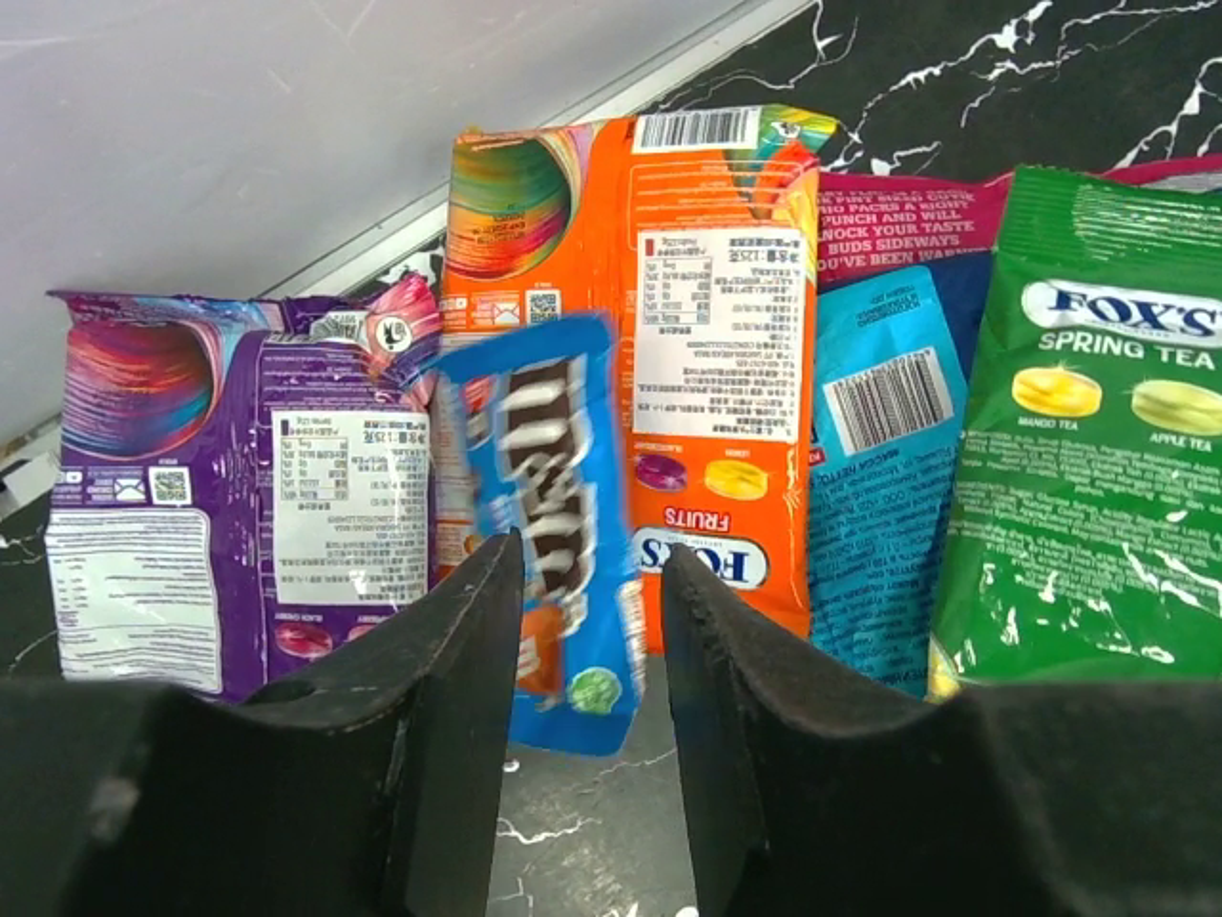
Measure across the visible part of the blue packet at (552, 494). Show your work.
True size ≈ 11.7 cm
Opposite edges: (520, 330), (603, 754)
Apparent size = sqrt((603 - 520)^2 + (754 - 330)^2) = 432 px
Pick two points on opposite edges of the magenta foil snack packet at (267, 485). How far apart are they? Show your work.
True size ≈ 11.2 cm
Opposite edges: (60, 478), (430, 492)
Apparent size = sqrt((430 - 60)^2 + (492 - 478)^2) = 370 px
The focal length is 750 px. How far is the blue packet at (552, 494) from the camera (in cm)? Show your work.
Depth = focal length * true size / apparent size = 750 * 11.7 / 432 = 20.3 cm
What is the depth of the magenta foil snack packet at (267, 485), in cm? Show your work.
Depth = focal length * true size / apparent size = 750 * 11.2 / 370 = 22.7 cm
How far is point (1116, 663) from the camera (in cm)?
15.1
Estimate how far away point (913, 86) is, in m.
0.27
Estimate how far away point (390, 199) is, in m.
0.29
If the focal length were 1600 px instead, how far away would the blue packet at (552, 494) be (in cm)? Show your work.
Depth = focal length * true size / apparent size = 1600 * 11.7 / 432 = 43.3 cm
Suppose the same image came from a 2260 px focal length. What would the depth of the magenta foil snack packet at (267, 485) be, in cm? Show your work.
Depth = focal length * true size / apparent size = 2260 * 11.2 / 370 = 68.4 cm
